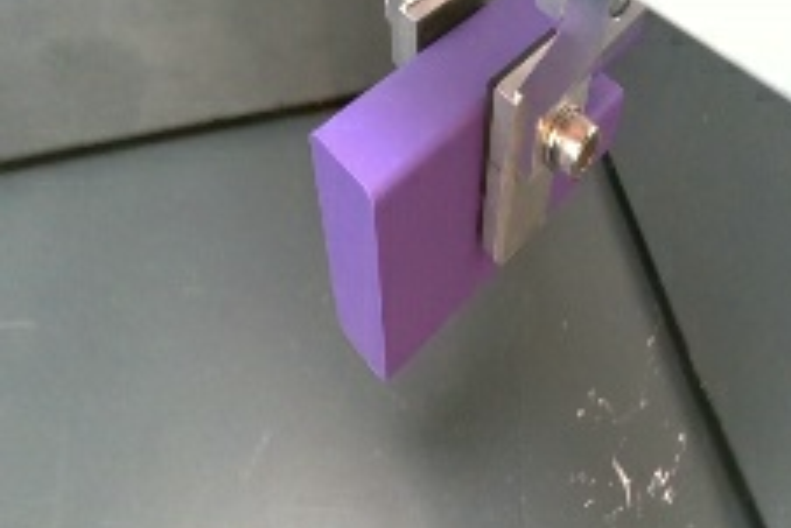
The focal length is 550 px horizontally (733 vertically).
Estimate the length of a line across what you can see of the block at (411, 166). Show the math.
Real size ≈ 4.2 cm
Edges: (314, 146), (481, 182)
Size in pixels = sqrt((481 - 314)^2 + (182 - 146)^2) = 171 px
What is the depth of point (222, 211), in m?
0.258
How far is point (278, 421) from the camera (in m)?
0.216
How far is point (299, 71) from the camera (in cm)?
27.5
